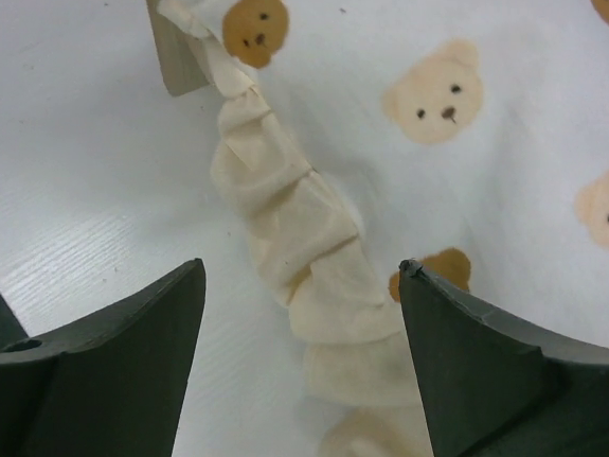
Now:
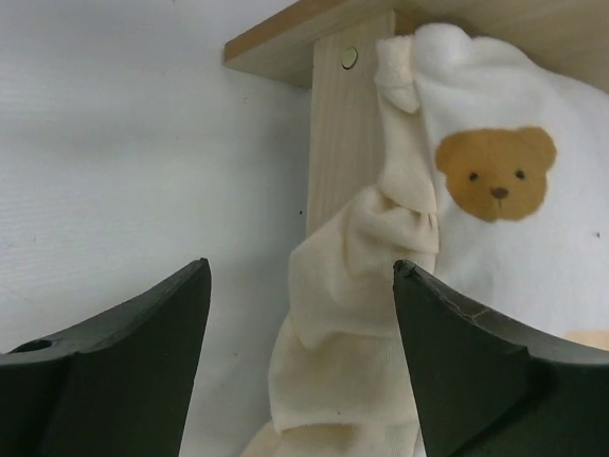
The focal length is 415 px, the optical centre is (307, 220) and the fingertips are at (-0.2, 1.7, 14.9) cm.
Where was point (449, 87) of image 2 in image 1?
[206, 0]
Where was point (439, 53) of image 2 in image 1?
out of view
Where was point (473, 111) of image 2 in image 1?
[224, 2]
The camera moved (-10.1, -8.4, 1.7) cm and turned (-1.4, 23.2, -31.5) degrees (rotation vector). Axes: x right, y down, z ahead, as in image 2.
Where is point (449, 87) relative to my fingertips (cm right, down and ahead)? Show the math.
Same point in image 1: (206, 0)
Lens distortion: small
Without the rotation = (206, 0) rotated by (1.4, -23.2, 31.5) degrees = (172, -115)
Parallax in x = 172 - 449 = -277 px
Pixels from centre = 172 - 307 = -135 px
Depth = (focal length · move right - pixels from centre · move ahead) / parallax = (415 · (-10.1) - (-135) · 1.7) / (-277) = (-4191.5 - (-229.5)) / (-277) = -3962 / (-277) = 14.3 cm
Right of the camera = (x - centre x) · depth / focal length = (449 - 307) · 14.3 / 415 = 4.9 cm
Down from the camera = (y - centre y) · depth / focal length = (87 - 220) · 14.3 / 415 = -4.6 cm
From the fingertips = (right, down, depth) - fingertips = (4.9, -4.6, 14.3) - (-0.2, 1.7, 14.9) = (5.1, -6.3, -0.6) cm
Would the fingertips close on that exact spot? no
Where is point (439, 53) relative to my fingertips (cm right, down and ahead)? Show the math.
Same point in image 1: out of view, so can't triangulate
Estimated depth ≈ 14.0 cm
Right of the camera = (x - centre x) · depth / focal length = (439 - 307) · 14.0 / 415 = 4.5 cm
Down from the camera = (y - centre y) · depth / focal length = (53 - 220) · 14.0 / 415 = -5.6 cm
From the fingertips = (right, down, depth) - fingertips = (4.5, -5.6, 14.0) - (-0.2, 1.7, 14.9) = (4.7, -7.3, -0.9) cm
Would the fingertips close on that exact spot? no
